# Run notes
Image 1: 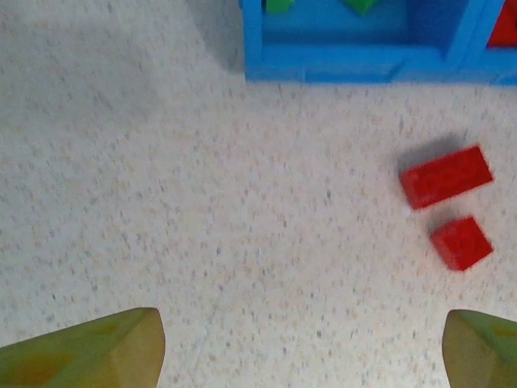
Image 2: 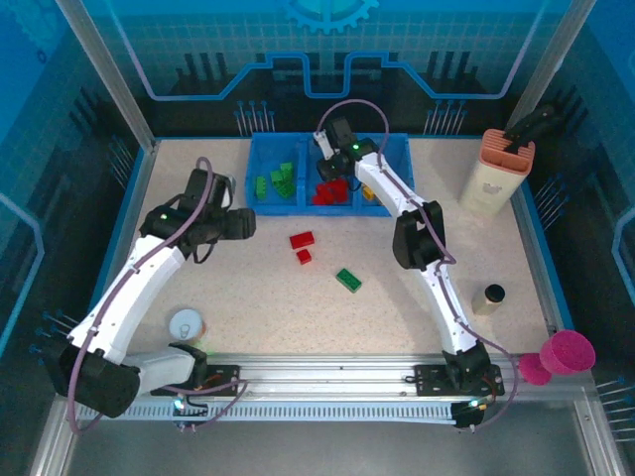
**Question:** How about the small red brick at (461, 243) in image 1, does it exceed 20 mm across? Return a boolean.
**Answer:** true

